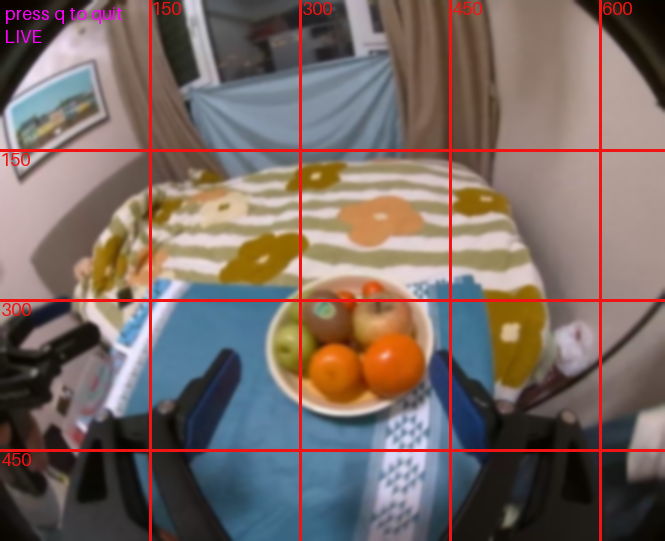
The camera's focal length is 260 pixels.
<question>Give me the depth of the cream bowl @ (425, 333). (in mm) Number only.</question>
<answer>283</answer>
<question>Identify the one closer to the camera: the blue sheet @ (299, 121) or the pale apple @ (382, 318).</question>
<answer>pale apple</answer>
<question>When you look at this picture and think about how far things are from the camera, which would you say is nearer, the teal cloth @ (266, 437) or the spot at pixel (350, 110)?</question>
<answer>teal cloth @ (266, 437)</answer>
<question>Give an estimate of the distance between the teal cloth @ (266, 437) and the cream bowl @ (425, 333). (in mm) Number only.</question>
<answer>224</answer>
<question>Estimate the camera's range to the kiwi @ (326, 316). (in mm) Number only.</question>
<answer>270</answer>
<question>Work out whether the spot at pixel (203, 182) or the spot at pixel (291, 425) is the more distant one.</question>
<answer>spot at pixel (203, 182)</answer>
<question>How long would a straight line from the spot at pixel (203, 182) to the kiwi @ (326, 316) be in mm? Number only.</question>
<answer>1654</answer>
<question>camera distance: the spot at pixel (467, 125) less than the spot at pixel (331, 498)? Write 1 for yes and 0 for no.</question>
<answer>0</answer>
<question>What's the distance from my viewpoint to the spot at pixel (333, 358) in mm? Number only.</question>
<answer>255</answer>
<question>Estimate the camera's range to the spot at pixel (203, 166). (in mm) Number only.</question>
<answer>1505</answer>
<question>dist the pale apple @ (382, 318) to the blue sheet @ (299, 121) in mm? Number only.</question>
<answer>1471</answer>
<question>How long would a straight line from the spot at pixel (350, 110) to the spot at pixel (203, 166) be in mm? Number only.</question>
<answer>1076</answer>
